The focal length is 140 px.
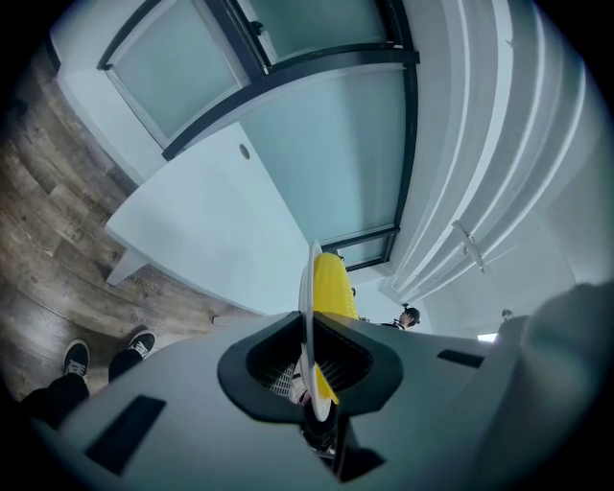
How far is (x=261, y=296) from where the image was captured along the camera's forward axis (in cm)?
35.9

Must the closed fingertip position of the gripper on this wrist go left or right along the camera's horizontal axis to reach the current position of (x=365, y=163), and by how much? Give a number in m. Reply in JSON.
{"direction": "right", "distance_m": 0.436}

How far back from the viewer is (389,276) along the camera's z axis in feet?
7.172

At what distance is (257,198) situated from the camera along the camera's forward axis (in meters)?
0.480

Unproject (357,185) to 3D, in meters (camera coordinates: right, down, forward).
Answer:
(0.431, -0.501, 1.147)

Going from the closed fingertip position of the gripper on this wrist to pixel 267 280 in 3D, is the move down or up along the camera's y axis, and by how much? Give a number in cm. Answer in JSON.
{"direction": "down", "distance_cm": 5.5}

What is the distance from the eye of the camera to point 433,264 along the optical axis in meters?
1.297

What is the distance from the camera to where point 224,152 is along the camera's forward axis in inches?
13.24

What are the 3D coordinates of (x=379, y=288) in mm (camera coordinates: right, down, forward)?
(1638, 997, 2991)

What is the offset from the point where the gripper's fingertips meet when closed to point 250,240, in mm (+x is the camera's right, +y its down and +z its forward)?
(-162, -64, 274)

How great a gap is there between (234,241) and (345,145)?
962 millimetres

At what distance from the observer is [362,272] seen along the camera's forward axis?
2362mm

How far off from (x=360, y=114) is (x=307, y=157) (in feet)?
1.467

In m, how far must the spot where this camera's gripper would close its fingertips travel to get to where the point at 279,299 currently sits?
0.378

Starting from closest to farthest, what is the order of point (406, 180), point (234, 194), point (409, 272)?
point (234, 194), point (406, 180), point (409, 272)

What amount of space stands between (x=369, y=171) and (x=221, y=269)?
1.207 metres

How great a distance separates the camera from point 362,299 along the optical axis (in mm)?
3065

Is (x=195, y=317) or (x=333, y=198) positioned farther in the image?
(x=333, y=198)

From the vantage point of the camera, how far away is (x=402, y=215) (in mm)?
1406

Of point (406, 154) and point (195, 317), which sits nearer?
point (195, 317)

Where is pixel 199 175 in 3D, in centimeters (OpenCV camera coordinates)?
(-22.0, -14.0, 24.0)

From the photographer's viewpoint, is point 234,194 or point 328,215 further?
point 328,215

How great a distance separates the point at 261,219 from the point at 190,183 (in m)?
0.267

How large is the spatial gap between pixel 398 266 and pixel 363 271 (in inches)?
24.63

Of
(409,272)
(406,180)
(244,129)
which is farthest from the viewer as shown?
(409,272)

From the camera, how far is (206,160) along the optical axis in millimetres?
265

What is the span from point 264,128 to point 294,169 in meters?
0.344
